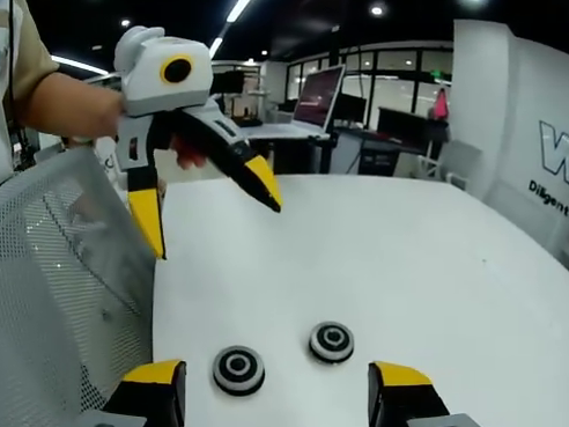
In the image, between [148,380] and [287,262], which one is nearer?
[148,380]

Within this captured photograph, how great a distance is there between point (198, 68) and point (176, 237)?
25.5 centimetres

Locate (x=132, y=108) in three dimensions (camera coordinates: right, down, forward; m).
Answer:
(-0.118, -0.088, 0.154)

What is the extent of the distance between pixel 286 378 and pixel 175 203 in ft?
1.28

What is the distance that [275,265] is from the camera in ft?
1.02

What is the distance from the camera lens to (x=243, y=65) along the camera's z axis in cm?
394.9

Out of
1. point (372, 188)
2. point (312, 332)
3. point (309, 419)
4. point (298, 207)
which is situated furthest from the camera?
point (372, 188)

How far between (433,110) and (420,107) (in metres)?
0.91

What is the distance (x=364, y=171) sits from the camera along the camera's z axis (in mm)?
1956

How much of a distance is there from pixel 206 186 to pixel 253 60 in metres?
4.46

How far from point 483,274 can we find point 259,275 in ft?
1.36

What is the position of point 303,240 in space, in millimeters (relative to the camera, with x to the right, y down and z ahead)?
(29, 41, 373)

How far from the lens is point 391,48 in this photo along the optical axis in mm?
2663

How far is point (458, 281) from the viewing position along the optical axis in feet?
1.03

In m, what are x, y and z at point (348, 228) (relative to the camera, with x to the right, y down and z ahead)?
(0.114, 0.025, 0.425)

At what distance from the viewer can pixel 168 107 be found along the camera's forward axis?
0.581 ft

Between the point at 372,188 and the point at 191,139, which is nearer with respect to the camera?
the point at 191,139

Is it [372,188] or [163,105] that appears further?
[372,188]

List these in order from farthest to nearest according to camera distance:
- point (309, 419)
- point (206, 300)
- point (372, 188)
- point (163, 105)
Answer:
point (372, 188)
point (206, 300)
point (163, 105)
point (309, 419)

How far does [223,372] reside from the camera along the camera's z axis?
0.16 meters

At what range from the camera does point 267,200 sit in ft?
0.61

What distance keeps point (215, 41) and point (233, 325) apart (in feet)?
14.18

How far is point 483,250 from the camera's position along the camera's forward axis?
424 millimetres
